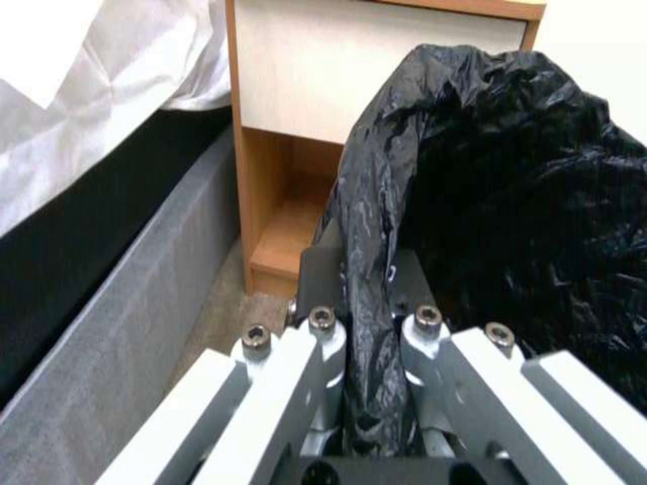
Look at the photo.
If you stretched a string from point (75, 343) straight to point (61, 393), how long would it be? 4.5 cm.
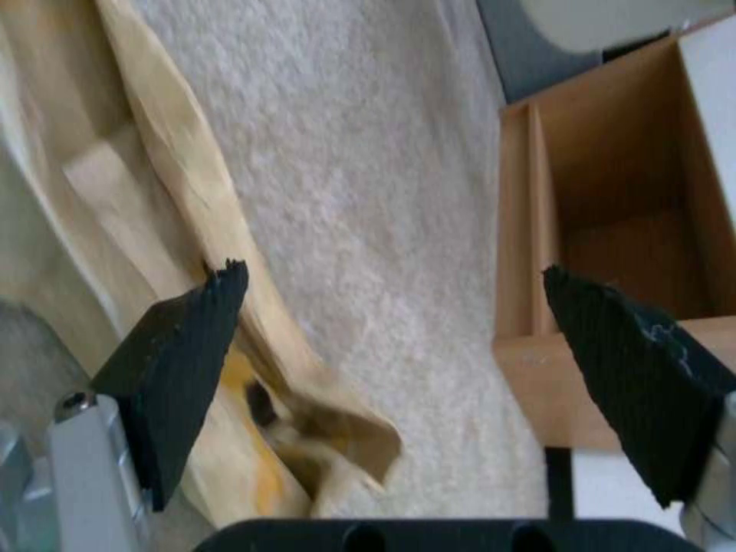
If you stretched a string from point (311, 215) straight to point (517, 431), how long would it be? 47.7 cm.
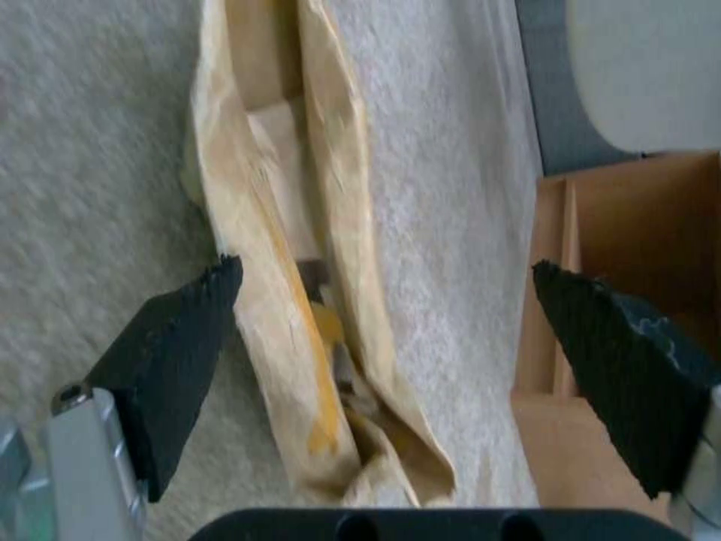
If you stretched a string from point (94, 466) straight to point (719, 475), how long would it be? 11.3 cm.
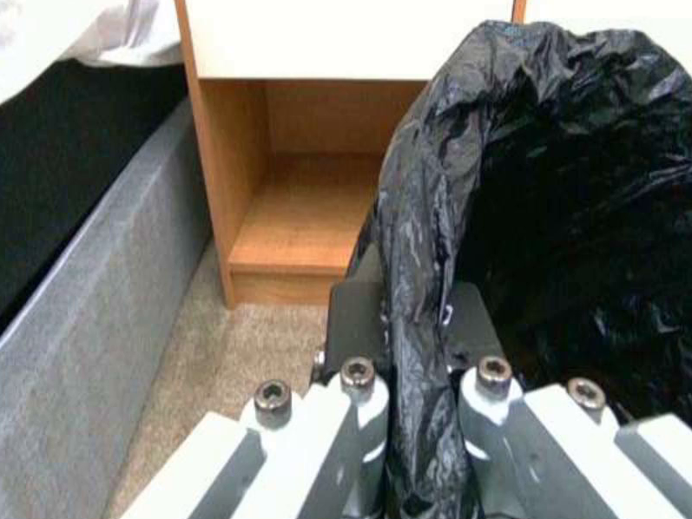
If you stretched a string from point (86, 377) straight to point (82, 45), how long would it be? 25.5 cm.
